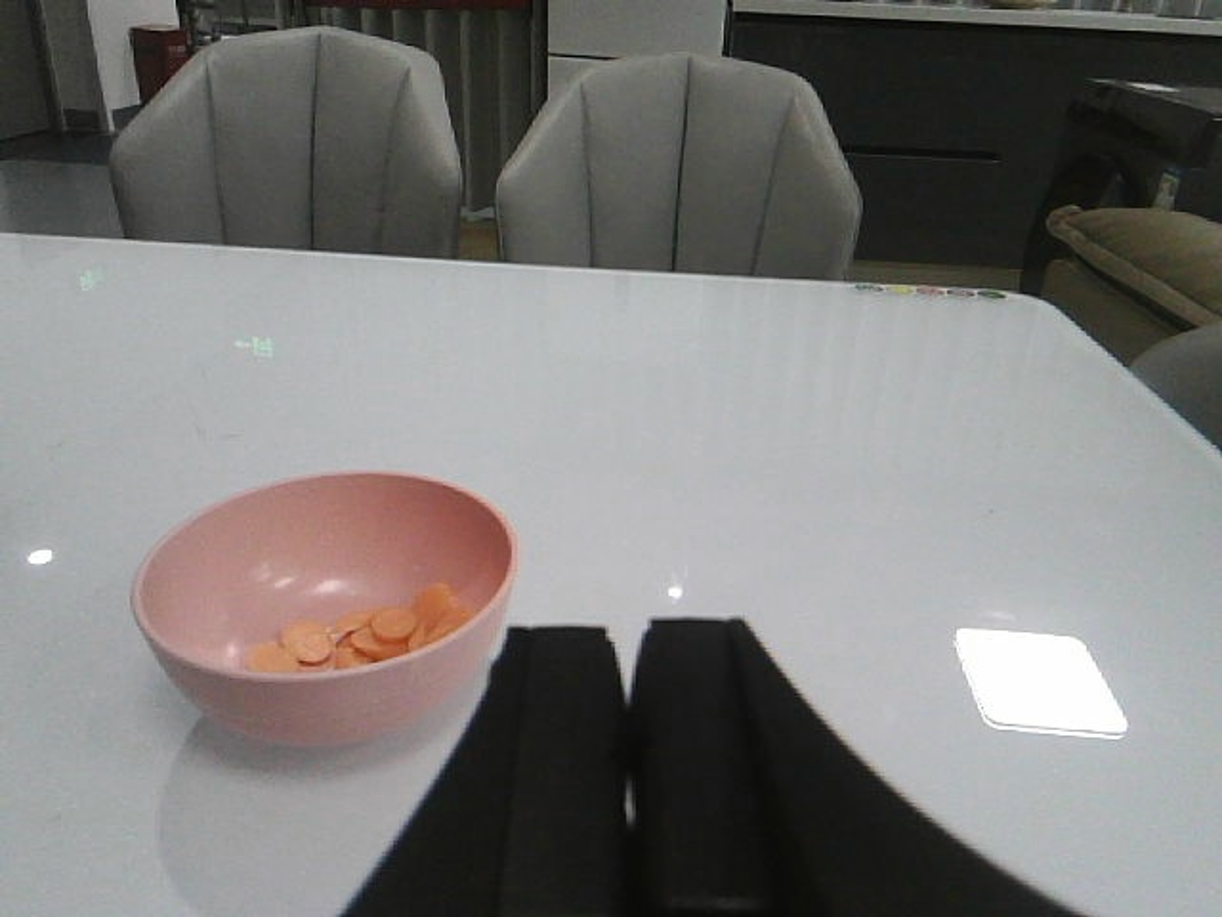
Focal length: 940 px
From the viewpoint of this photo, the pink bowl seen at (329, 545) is 41.0 centimetres away.
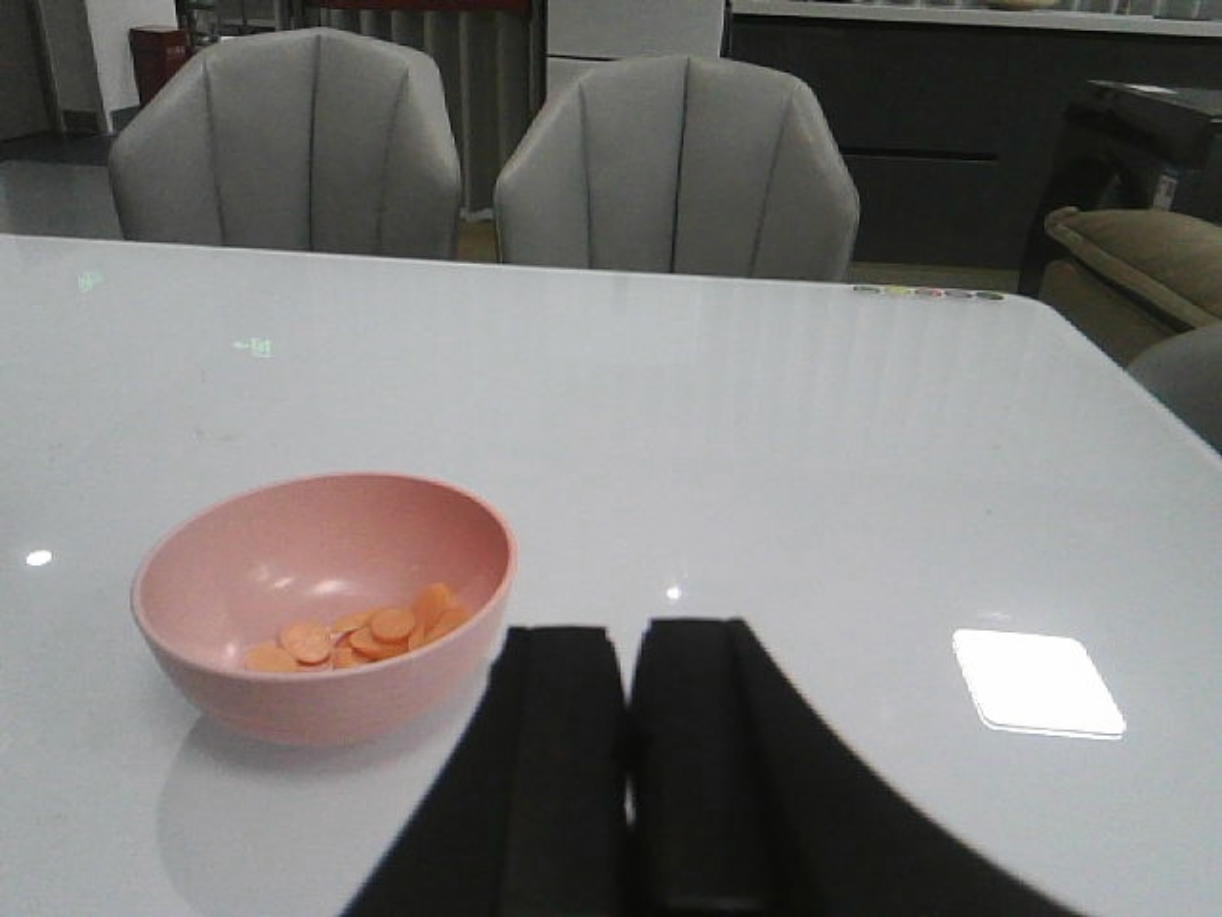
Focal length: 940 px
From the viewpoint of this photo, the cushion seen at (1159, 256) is 136.5 centimetres away.
